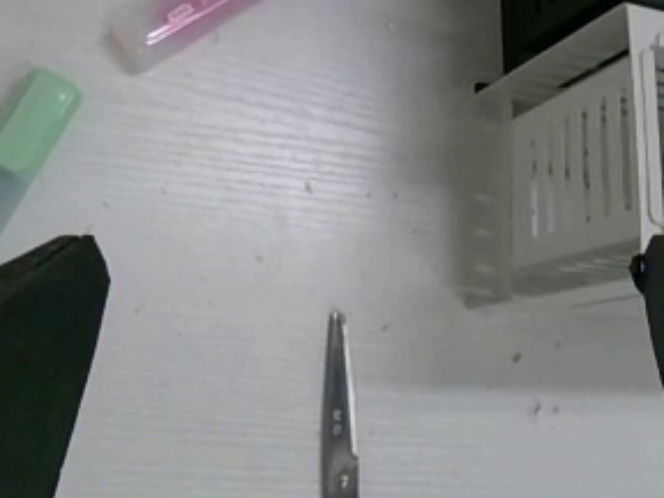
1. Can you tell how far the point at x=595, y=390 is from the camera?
45.2 centimeters.
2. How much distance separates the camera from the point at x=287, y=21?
42.1 centimeters.
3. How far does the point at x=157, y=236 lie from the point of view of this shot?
38.7 centimeters.
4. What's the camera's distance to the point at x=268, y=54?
41.5 centimeters.
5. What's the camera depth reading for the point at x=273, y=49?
41.6 centimeters.
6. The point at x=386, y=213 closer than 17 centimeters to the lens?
No.
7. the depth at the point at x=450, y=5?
45.4 centimeters.
